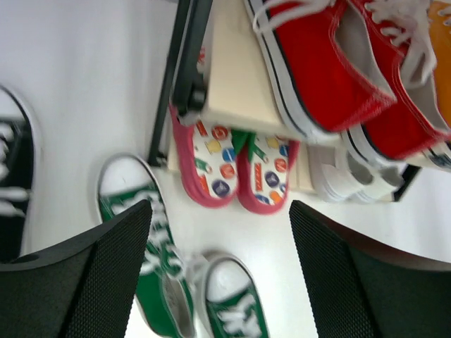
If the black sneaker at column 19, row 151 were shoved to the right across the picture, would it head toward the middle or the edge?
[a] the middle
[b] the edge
a
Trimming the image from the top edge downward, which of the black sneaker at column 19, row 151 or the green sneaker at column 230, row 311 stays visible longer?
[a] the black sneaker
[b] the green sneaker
b
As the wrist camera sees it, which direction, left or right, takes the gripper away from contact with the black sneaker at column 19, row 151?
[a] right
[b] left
a
